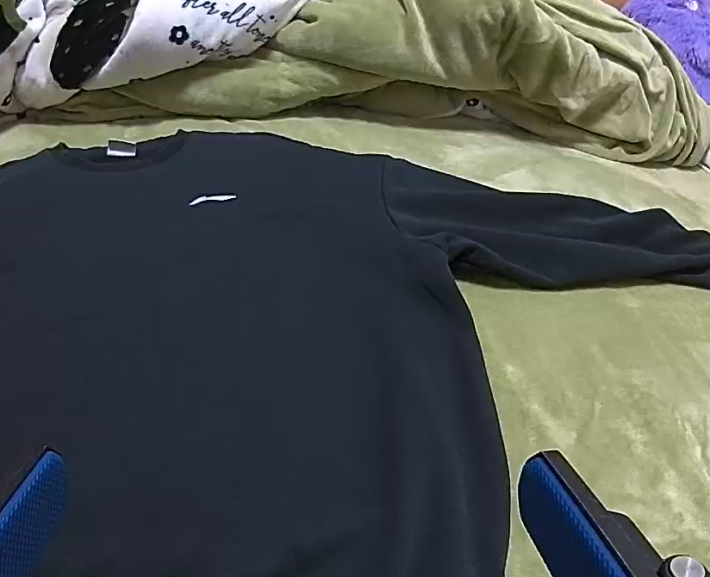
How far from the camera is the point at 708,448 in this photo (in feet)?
1.073

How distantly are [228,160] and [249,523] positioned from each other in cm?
43.0

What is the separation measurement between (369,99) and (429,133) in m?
0.106

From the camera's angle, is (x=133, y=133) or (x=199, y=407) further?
(x=133, y=133)

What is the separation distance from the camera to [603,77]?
2.336ft

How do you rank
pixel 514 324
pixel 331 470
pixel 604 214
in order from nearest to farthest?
1. pixel 331 470
2. pixel 514 324
3. pixel 604 214

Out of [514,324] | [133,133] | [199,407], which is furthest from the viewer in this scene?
[133,133]

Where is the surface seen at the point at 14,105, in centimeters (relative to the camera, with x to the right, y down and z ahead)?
(-51.3, -28.8, 65.7)

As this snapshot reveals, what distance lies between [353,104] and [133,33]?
335 mm

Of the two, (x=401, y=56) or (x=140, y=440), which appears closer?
(x=140, y=440)

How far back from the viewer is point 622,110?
75.1 centimetres

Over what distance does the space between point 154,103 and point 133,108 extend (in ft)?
0.120

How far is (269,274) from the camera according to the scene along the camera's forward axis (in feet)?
1.390

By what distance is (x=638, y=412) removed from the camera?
35.2 centimetres

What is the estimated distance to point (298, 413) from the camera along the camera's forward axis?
31.6cm

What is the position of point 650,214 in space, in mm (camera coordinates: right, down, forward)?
(352, -88, 555)

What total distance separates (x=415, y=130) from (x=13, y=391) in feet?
2.002

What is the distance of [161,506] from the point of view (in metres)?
0.253

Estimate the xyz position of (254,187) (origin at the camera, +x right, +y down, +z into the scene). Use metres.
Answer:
(-0.102, -0.105, 0.534)

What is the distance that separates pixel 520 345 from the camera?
1.303 feet

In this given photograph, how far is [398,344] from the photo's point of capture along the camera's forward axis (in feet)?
1.218

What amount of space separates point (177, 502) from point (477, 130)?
68.0 centimetres

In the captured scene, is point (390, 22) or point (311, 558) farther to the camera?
point (390, 22)
